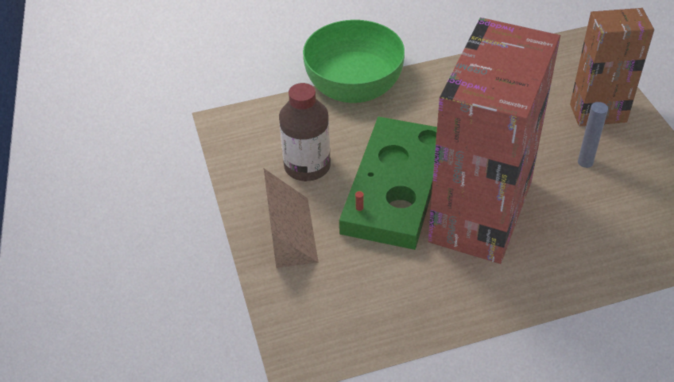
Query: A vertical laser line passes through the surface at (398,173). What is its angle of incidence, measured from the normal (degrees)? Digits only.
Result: 0
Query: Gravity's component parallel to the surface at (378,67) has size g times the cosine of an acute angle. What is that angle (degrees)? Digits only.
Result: 90
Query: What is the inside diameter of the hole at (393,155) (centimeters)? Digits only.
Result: 3.6
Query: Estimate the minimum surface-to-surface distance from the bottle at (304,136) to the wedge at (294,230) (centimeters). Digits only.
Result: 2.7
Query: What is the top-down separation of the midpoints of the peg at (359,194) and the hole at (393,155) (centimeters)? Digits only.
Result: 9.1
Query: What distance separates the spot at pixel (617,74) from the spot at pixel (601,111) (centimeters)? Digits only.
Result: 7.8
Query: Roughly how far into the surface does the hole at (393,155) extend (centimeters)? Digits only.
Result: 0.8
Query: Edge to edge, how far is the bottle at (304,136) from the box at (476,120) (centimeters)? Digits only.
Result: 14.6
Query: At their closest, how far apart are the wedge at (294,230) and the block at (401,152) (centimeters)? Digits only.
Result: 2.8
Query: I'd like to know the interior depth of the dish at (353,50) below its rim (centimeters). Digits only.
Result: 4.3
